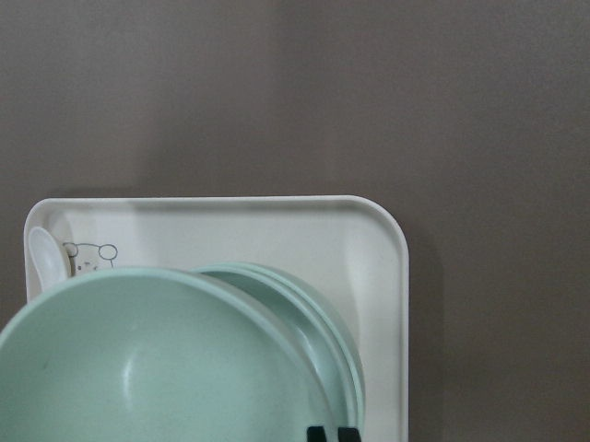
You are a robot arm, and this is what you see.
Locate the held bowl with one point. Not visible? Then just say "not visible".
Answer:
158,369
